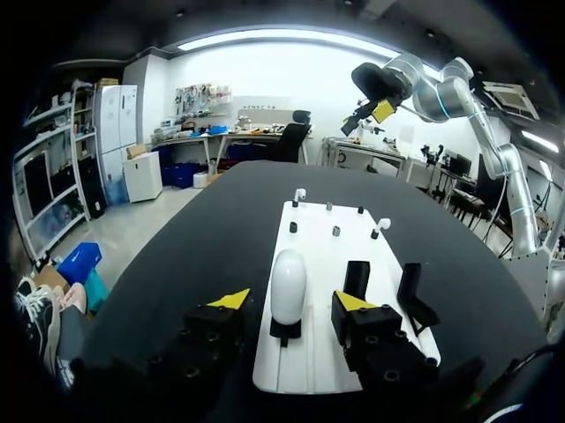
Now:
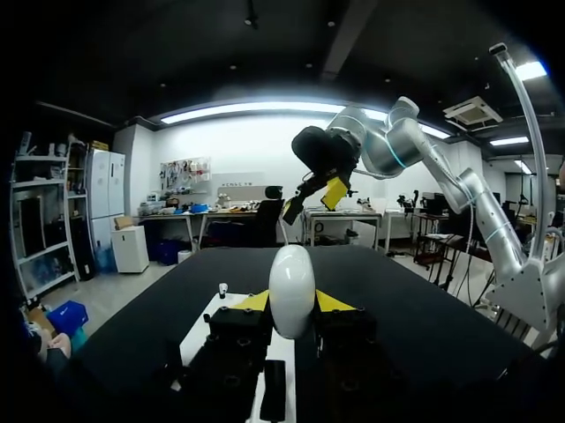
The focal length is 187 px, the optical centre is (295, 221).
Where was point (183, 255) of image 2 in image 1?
[199, 177]
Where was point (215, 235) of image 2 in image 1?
[234, 157]
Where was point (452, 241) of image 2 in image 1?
[477, 204]
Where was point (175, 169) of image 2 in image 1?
[192, 93]
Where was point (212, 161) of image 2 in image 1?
[233, 85]
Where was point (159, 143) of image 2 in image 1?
[174, 70]
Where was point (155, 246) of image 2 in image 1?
[170, 170]
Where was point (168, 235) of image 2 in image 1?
[182, 159]
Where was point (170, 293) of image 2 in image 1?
[224, 205]
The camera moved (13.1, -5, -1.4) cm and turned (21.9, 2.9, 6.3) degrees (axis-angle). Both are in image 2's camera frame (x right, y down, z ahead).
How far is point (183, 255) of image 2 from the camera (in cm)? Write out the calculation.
Same point in image 1: (199, 177)
Lens distortion: too large to triangulate
Depth ≈ 230.5 cm
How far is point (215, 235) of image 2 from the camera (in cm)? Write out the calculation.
Same point in image 1: (234, 157)
Lens distortion: too large to triangulate
Depth ≈ 250.6 cm
